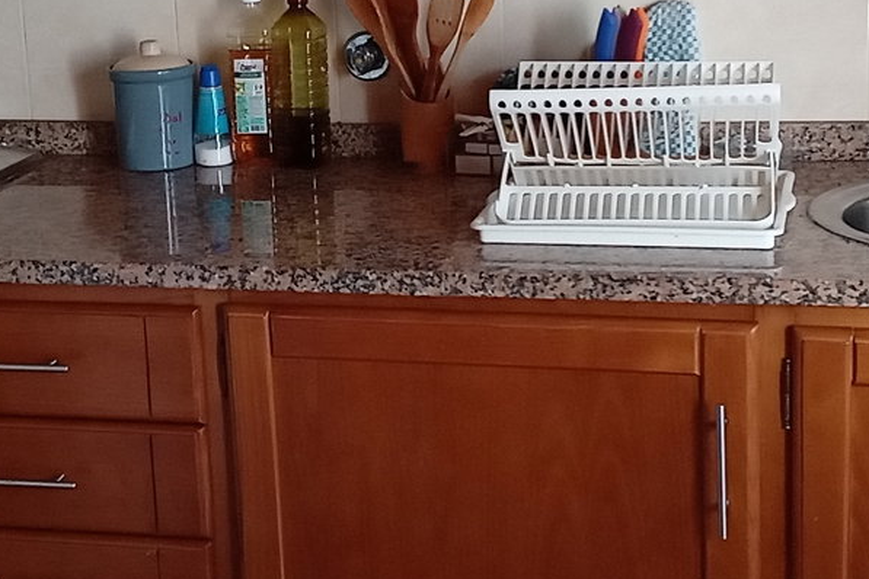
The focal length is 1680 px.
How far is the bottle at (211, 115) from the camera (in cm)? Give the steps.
Edge pixels: (213, 64), (213, 168)
Physical size ≈ 15.4 cm
Size in pixels = 168 − 64 = 104 px
Distance = focal length × physical size ÷ size in pixels = 1680 × 15.4 ÷ 104 = 248.8 cm
